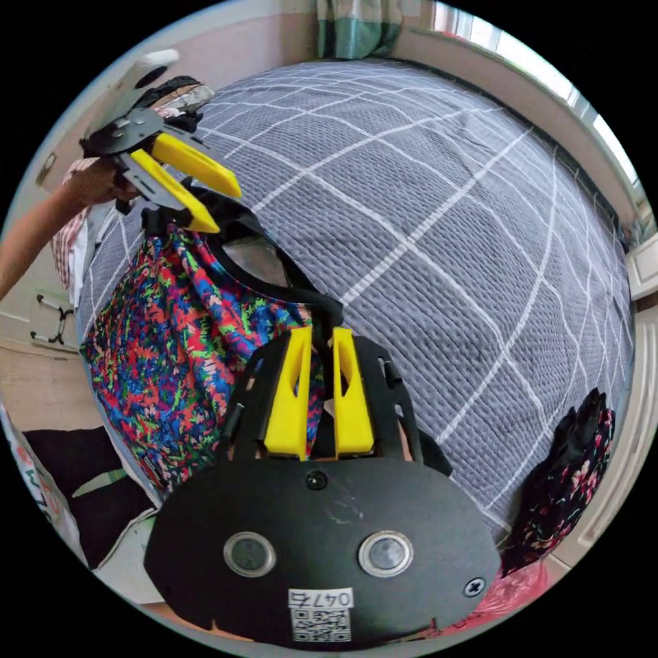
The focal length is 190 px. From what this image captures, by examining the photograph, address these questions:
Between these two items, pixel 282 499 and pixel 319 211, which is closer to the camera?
pixel 282 499

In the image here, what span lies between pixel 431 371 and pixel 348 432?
0.14 meters

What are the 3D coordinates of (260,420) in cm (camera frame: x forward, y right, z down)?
(6.5, -2.7, 3.3)

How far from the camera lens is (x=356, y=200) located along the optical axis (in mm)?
195

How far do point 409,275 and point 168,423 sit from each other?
31.3 cm

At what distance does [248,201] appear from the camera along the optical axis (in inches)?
7.89

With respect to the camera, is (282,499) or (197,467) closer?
(282,499)

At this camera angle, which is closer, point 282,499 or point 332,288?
point 282,499

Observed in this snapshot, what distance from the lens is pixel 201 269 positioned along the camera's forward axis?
0.549 ft

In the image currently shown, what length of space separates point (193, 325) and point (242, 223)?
11.9cm

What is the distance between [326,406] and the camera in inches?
6.24

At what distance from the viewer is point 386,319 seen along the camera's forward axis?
17.3 centimetres

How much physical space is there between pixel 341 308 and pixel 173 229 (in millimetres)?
237

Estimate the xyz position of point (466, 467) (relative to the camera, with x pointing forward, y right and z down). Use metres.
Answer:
(0.147, 0.148, 0.147)

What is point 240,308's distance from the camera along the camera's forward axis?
0.17 meters

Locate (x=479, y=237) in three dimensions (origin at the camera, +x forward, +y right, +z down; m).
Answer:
(0.178, 0.183, -0.117)

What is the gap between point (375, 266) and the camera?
0.599 feet

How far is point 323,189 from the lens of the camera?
0.651 feet

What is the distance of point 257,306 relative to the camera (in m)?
0.17

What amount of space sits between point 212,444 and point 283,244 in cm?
22.3

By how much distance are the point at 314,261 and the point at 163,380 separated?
0.22 meters
